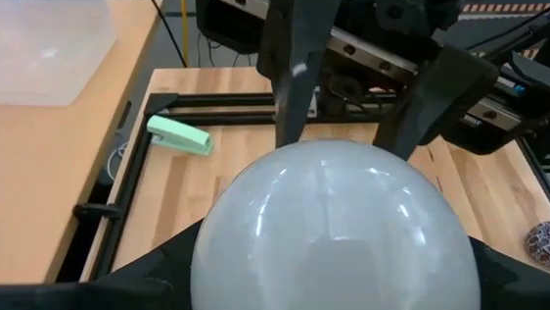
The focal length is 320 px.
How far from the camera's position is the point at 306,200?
69mm

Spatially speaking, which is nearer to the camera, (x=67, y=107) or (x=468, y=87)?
(x=468, y=87)

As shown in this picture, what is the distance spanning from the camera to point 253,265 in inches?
2.49

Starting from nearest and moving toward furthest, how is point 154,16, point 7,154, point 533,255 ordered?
point 533,255 < point 7,154 < point 154,16

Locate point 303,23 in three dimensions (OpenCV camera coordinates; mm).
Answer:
(13, -60, 146)

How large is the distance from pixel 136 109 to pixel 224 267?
0.73 m

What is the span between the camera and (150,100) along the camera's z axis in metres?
0.66

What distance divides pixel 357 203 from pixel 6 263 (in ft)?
2.01

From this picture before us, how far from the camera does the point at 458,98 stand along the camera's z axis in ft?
0.53

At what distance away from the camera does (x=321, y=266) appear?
6.2 centimetres

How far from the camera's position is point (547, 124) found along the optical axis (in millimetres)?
629

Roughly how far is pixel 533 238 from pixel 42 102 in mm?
907

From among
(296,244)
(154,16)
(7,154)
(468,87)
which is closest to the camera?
(296,244)

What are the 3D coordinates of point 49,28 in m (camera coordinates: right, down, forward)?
(-0.400, -0.223, 0.585)

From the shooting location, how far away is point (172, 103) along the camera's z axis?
2.157 feet

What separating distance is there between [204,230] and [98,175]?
611 millimetres

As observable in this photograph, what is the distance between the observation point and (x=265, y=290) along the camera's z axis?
0.201 ft

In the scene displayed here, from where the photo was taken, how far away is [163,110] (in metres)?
0.65

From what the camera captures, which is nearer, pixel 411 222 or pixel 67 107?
pixel 411 222

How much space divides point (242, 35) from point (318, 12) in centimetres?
6.7

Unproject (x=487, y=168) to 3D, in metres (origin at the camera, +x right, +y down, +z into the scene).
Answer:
(0.396, 0.025, 0.568)

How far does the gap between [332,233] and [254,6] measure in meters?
0.15

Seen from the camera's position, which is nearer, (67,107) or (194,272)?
(194,272)
